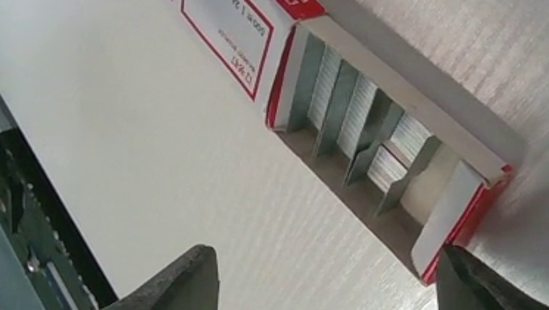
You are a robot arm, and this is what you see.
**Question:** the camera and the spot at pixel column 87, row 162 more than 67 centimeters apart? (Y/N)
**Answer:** N

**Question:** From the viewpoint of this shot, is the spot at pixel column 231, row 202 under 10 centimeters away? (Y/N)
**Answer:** N

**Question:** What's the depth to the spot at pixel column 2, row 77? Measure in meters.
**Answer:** Looks like 0.431 meters.

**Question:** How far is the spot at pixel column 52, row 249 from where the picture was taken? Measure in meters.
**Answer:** I'd estimate 0.452 meters.

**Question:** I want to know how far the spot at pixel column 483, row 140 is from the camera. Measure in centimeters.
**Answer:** About 13.5 centimeters from the camera.

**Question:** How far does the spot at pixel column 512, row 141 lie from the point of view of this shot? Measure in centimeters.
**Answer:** Depth: 12.9 centimeters.

